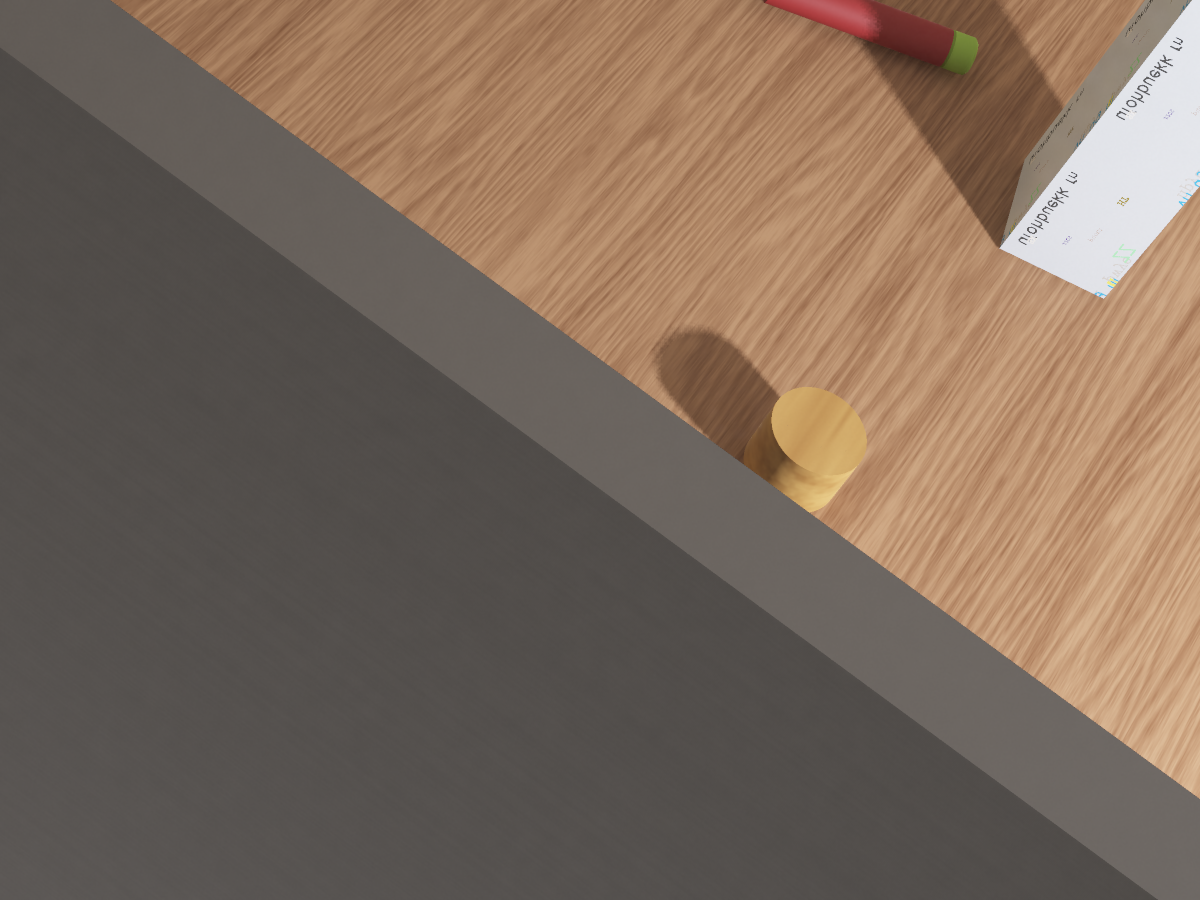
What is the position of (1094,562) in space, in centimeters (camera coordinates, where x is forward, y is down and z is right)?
(87.8, 3.6, 15.8)

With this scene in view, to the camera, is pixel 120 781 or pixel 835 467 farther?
pixel 835 467

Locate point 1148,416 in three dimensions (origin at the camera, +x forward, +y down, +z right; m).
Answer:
(0.919, -0.011, 0.184)

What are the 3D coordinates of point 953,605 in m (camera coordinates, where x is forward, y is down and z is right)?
(0.851, 0.048, 0.110)

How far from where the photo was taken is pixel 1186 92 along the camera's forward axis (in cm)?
85.8

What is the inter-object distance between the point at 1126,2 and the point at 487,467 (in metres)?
0.66

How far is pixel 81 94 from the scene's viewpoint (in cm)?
41.6

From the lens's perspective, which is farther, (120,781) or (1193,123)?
(1193,123)

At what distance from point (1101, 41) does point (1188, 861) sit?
0.64m

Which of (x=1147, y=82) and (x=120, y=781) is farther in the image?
(x=1147, y=82)

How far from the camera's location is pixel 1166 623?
0.88 metres

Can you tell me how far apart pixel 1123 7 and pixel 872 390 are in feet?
0.74

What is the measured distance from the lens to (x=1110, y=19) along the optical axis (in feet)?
3.33

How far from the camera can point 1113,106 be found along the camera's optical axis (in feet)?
2.86

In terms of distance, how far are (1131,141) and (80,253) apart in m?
0.51

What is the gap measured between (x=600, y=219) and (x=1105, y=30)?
0.24 meters

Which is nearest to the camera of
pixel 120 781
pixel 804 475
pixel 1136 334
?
pixel 120 781

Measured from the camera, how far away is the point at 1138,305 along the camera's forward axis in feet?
3.10

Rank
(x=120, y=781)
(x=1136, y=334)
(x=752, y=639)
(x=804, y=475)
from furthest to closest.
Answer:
(x=1136, y=334), (x=804, y=475), (x=120, y=781), (x=752, y=639)

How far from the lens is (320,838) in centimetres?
52.5

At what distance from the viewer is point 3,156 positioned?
433mm

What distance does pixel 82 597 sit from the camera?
51.2cm

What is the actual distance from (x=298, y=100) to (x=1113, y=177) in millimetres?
265
